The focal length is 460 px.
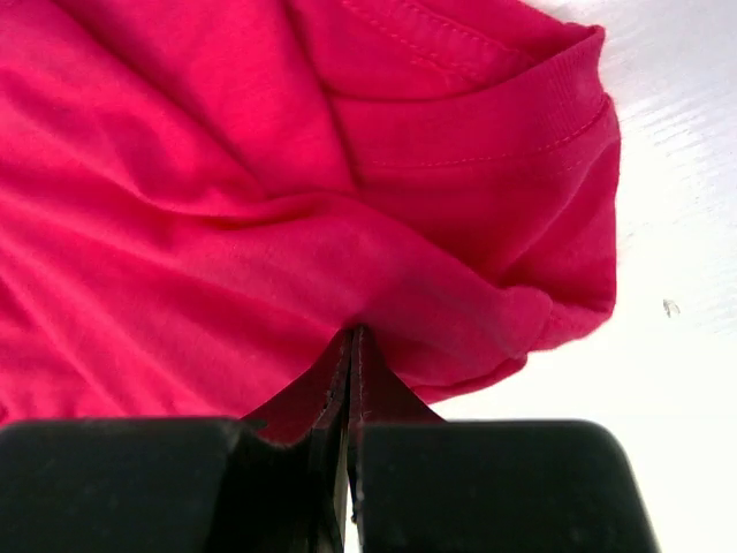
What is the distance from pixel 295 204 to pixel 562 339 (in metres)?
0.095

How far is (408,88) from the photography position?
12.4cm

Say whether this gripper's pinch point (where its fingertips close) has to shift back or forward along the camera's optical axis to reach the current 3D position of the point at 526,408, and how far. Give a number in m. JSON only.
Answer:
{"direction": "forward", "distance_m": 0.027}

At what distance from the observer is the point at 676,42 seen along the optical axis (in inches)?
4.50

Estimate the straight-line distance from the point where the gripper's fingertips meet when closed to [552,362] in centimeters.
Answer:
7.3

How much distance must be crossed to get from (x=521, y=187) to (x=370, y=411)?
8.0 centimetres

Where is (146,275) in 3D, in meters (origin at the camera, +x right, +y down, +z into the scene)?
(-0.075, -0.001, 0.152)

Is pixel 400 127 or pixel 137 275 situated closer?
pixel 400 127

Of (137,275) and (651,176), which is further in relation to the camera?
(137,275)

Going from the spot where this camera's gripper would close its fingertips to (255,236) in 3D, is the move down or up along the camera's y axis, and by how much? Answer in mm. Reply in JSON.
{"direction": "up", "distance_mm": 32}

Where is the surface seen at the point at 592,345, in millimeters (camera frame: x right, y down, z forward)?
(78, 23, 159)

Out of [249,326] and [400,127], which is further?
[249,326]

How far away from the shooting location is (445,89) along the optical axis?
123mm

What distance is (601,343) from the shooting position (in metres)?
0.158

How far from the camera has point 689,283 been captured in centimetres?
14.3

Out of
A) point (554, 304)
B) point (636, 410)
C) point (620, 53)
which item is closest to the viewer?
point (620, 53)

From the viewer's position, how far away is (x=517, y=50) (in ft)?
0.379

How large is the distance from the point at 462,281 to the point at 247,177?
7.1 centimetres

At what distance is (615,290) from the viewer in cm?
14.1

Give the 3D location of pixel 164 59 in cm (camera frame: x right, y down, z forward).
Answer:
(-5.9, -6.2, 12.8)

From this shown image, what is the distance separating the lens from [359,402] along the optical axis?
0.286 ft

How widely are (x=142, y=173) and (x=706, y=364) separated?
195mm

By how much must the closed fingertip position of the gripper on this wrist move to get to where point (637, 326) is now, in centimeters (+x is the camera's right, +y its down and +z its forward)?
(9.5, -0.3, 0.3)

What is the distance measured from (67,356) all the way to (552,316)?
0.583 ft

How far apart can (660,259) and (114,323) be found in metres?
0.181

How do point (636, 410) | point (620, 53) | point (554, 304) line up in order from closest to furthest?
point (620, 53)
point (554, 304)
point (636, 410)

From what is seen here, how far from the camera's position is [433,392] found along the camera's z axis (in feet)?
0.511
